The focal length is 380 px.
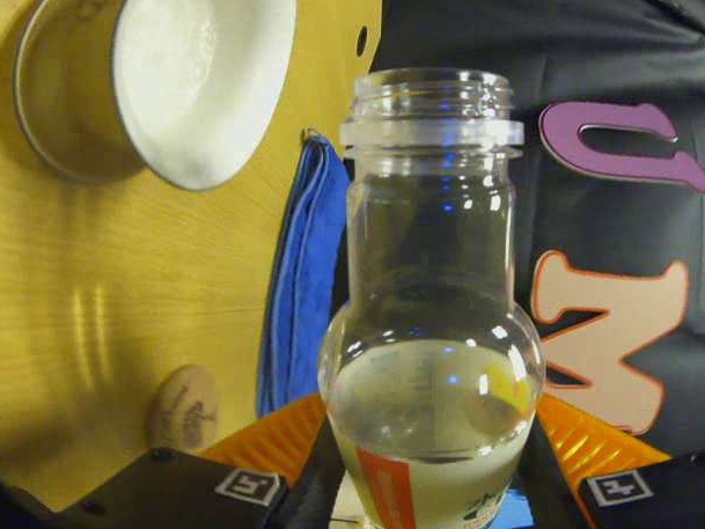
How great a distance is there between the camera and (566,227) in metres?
0.517

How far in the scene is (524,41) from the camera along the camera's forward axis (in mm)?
557

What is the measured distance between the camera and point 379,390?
86mm

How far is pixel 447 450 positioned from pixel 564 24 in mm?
857

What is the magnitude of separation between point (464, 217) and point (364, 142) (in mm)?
29

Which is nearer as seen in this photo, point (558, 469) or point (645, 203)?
point (558, 469)

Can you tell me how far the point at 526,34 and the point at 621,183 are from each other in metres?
0.404

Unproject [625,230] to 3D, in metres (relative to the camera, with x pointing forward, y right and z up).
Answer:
(0.498, 0.458, 0.055)

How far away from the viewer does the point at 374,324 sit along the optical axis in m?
0.089

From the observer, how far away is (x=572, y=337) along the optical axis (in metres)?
0.489

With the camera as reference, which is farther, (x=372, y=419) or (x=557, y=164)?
(x=557, y=164)

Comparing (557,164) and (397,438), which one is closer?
(397,438)

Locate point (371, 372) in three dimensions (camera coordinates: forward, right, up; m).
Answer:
(0.087, 0.004, -0.030)

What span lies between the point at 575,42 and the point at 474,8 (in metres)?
0.236

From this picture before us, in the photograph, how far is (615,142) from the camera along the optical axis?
511 millimetres

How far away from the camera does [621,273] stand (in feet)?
1.599

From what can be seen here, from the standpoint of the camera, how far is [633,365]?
0.466 metres
